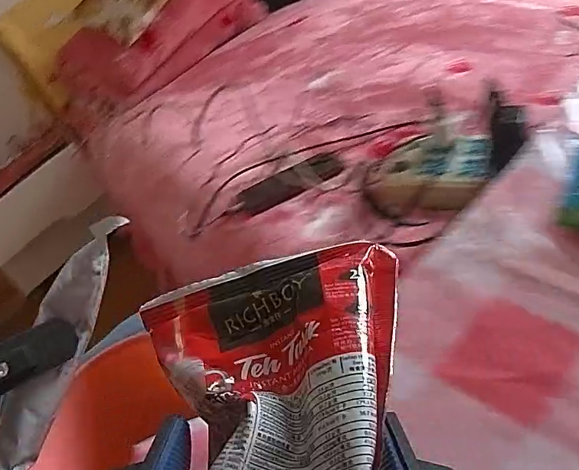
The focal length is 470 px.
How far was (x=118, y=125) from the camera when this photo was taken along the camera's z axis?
1.264 m

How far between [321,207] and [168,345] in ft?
1.314

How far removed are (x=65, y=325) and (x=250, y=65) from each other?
1163 millimetres

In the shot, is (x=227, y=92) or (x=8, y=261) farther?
(x=8, y=261)

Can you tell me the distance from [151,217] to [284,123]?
28.6cm

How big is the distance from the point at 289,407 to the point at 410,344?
122 mm

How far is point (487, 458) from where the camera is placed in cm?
15.7

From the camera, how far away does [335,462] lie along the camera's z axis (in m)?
0.092

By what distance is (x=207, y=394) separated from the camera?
11.4cm

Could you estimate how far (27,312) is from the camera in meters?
1.606

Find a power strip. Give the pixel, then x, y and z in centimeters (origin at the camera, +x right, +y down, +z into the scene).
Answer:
[436,169], at (14.7, -6.9, 45.7)

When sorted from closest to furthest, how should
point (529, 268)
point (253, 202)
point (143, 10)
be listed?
1. point (529, 268)
2. point (253, 202)
3. point (143, 10)

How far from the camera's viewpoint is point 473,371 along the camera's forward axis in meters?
0.191

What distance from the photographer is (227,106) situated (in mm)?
978

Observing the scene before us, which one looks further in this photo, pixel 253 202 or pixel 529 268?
pixel 253 202

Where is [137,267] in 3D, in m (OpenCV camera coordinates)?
(-0.507, 0.100, 1.524)

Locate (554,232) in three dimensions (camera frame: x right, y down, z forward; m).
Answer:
(0.147, -0.006, 0.236)

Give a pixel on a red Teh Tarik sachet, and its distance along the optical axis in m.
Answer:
(291,445), 0.101 m

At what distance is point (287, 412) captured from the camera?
0.352 feet
